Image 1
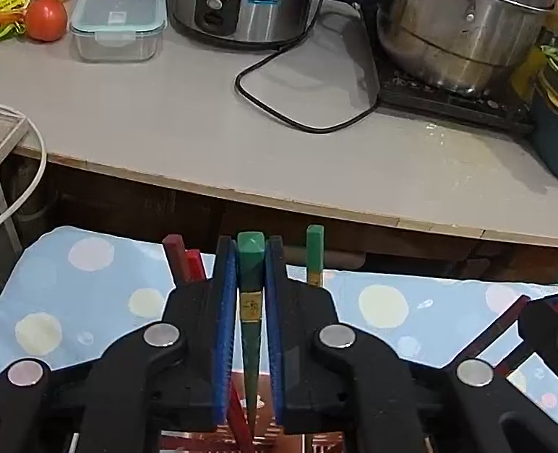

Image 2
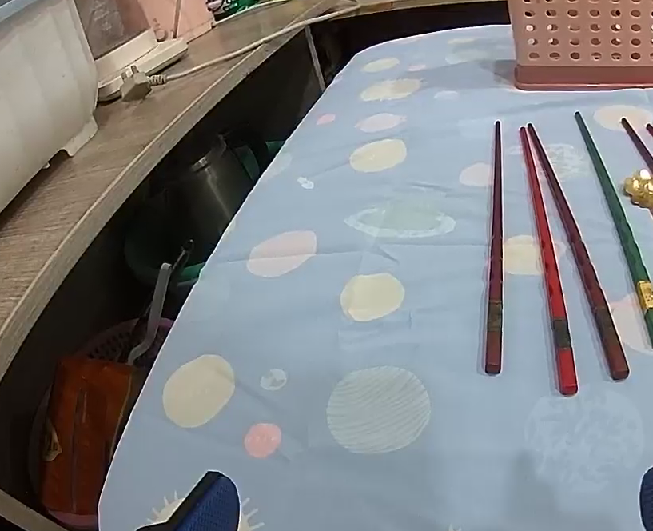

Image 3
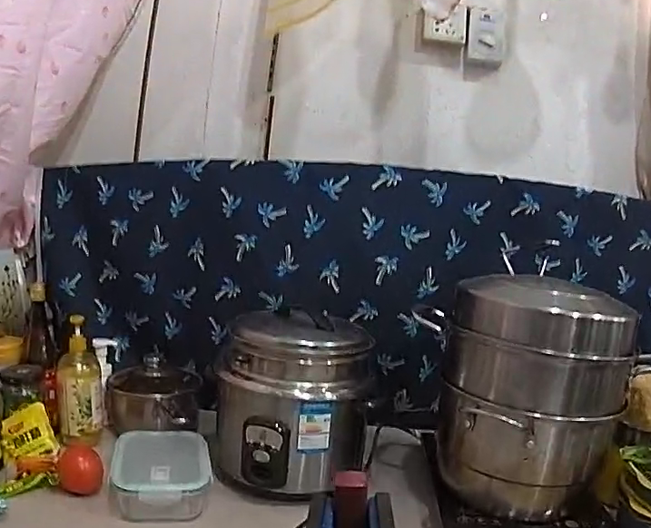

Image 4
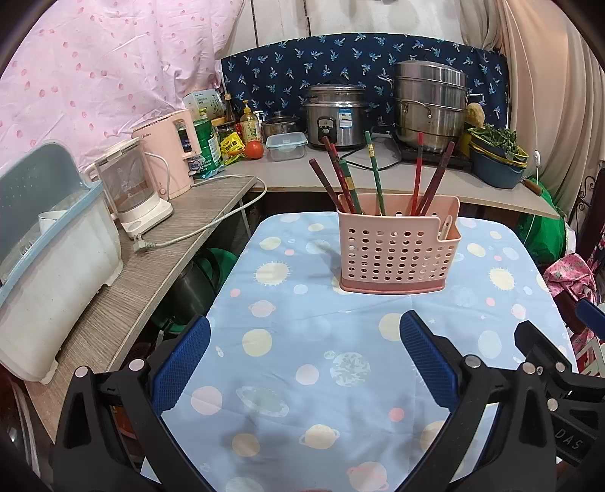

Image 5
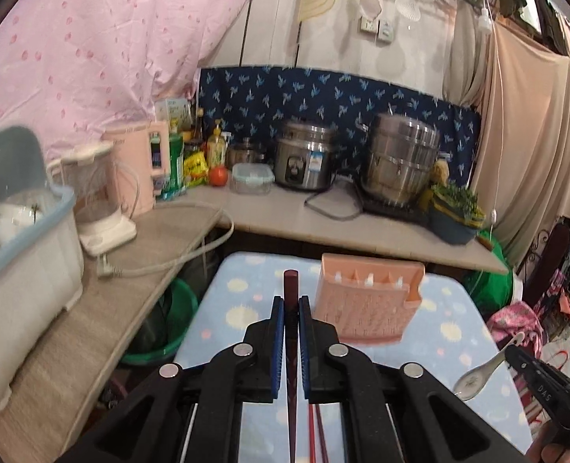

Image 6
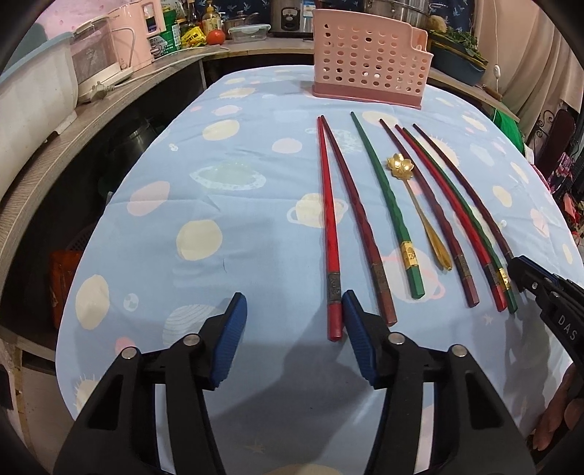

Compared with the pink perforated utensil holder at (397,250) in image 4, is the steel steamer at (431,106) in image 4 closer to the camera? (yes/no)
no
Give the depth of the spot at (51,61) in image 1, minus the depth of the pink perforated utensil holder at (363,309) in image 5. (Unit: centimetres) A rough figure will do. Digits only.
22
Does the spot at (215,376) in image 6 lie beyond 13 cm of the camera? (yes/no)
no
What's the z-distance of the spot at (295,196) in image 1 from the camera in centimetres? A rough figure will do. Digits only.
49
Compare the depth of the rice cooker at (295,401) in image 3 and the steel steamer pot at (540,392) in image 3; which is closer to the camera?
steel steamer pot
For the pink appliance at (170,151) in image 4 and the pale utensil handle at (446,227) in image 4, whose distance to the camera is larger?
pink appliance
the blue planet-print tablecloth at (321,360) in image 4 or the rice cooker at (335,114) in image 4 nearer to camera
blue planet-print tablecloth
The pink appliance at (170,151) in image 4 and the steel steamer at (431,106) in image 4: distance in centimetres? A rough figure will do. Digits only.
81
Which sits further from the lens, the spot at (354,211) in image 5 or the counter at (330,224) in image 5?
spot at (354,211) in image 5
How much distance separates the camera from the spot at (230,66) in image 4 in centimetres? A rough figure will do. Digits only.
91
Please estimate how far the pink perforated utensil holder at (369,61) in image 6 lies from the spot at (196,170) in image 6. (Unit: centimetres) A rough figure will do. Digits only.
28
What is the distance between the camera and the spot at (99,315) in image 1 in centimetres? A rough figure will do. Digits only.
39
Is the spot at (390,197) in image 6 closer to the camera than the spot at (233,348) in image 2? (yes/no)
yes
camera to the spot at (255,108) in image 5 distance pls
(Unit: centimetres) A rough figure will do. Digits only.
108
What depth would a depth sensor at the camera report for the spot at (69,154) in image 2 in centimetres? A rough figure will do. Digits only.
46
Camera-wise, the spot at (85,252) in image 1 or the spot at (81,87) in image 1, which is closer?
spot at (85,252) in image 1
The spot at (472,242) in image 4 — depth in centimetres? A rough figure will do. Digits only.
42
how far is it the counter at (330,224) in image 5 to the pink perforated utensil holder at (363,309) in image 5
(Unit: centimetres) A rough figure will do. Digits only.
41
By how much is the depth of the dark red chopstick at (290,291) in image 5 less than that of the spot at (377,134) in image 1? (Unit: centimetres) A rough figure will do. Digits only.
49
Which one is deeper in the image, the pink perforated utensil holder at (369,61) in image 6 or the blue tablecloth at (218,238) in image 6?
pink perforated utensil holder
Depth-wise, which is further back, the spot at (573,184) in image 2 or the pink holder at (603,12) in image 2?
pink holder at (603,12) in image 2
